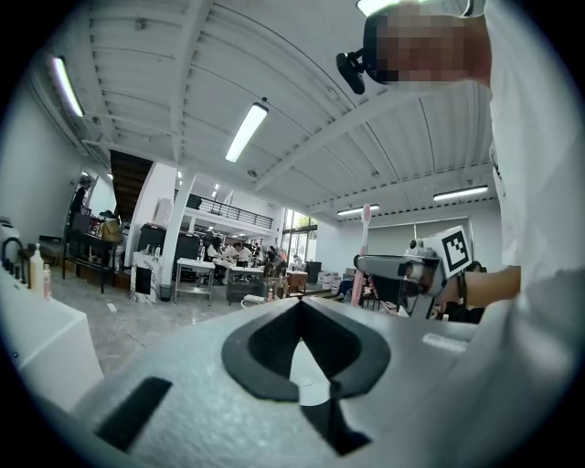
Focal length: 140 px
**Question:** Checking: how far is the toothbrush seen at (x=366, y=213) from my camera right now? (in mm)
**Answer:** 248 millimeters.

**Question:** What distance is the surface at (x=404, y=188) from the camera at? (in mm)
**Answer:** 2365 millimeters.

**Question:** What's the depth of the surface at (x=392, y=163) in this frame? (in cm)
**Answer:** 195.6 centimeters.

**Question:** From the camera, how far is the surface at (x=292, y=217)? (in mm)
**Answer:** 5509 millimeters.

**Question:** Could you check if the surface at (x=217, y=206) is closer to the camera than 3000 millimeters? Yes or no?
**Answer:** No.

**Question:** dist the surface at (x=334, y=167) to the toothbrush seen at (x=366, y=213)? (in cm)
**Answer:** 257.6 centimeters.

